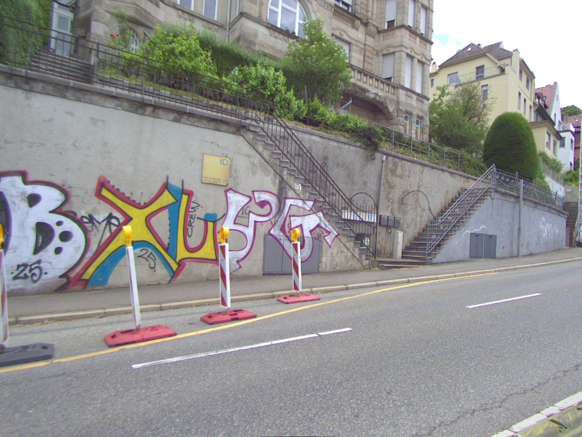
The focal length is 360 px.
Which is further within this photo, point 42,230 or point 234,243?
point 234,243

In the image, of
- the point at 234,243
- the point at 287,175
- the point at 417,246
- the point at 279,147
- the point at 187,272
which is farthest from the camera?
the point at 417,246

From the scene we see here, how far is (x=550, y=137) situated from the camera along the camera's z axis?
4536cm

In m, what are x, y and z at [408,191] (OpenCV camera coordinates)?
(5.21, -1.13, 15.79)

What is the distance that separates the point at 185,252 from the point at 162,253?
0.55 m

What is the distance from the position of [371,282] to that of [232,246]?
3913mm

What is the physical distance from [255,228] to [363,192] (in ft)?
19.0

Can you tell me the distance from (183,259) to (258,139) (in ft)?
12.1

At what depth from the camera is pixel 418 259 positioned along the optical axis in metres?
13.9

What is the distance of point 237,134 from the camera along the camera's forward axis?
379 inches

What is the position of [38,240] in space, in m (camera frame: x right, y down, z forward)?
(-5.19, 0.43, 7.43)

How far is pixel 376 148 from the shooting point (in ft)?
46.6

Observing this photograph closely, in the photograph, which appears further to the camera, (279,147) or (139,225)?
(279,147)

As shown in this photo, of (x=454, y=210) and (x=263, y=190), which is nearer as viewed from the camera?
(x=263, y=190)

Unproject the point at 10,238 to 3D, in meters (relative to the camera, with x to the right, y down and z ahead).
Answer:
(-5.57, 0.38, 7.20)

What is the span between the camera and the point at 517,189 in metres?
18.2

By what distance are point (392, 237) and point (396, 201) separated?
5.03ft

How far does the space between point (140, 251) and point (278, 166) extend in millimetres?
4290

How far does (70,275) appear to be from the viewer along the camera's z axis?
7.74 meters

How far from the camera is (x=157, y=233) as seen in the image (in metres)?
8.65

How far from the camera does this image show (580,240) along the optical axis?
26.9 m

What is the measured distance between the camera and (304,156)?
41.2 ft

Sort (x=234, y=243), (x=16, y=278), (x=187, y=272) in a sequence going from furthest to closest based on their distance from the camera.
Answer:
1. (x=234, y=243)
2. (x=187, y=272)
3. (x=16, y=278)
